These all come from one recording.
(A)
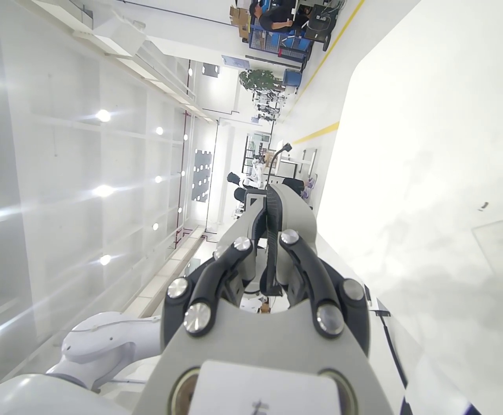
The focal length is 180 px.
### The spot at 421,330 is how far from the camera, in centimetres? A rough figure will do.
25

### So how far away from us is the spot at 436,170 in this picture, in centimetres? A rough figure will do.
27

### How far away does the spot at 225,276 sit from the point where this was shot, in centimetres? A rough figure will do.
7

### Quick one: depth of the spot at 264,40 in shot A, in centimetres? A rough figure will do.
386

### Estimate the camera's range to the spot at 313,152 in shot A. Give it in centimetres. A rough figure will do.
296

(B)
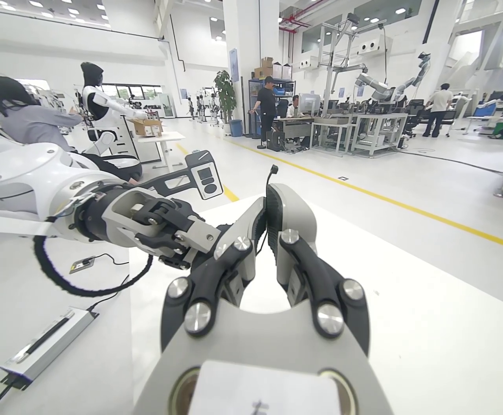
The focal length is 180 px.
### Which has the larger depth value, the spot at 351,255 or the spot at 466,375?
spot at 351,255

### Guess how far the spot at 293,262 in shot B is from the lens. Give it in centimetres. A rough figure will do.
8

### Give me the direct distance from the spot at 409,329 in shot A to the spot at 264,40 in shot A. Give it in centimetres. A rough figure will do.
509

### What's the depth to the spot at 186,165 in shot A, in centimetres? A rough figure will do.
690

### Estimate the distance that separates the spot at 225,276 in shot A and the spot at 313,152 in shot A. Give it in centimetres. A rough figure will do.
308

